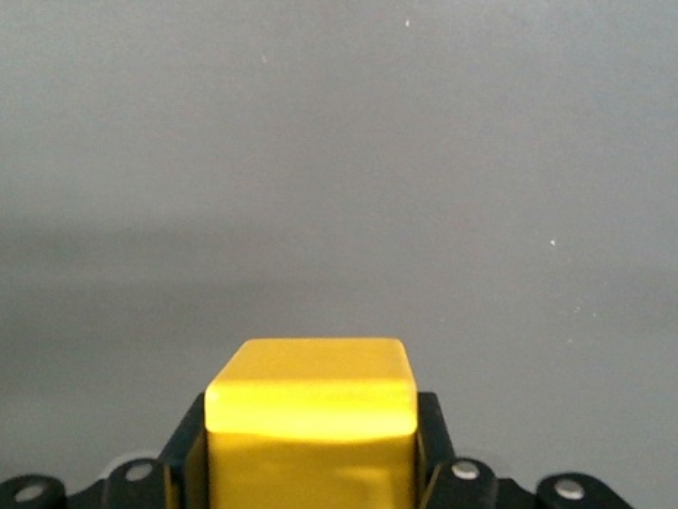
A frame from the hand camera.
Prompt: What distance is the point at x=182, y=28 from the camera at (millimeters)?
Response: 463

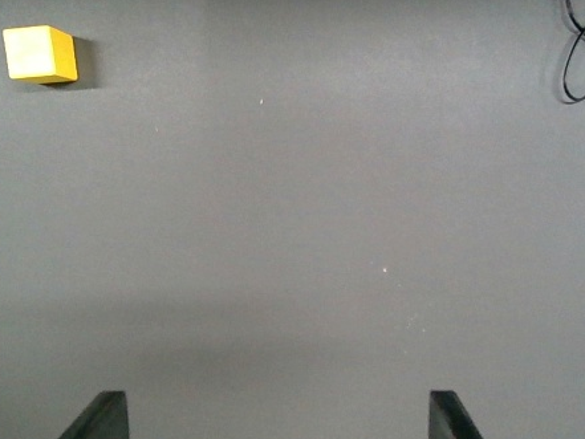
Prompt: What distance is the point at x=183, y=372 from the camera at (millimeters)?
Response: 623

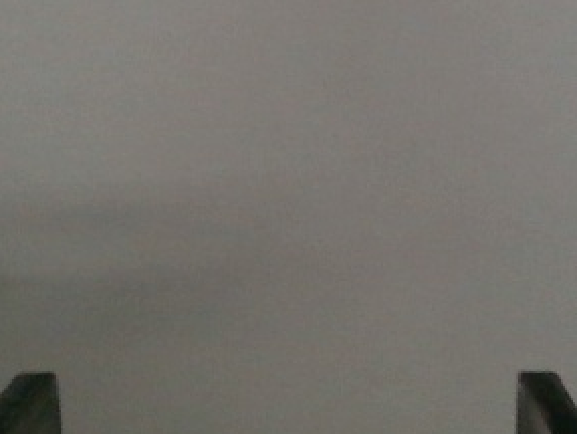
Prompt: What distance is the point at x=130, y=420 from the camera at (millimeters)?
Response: 713

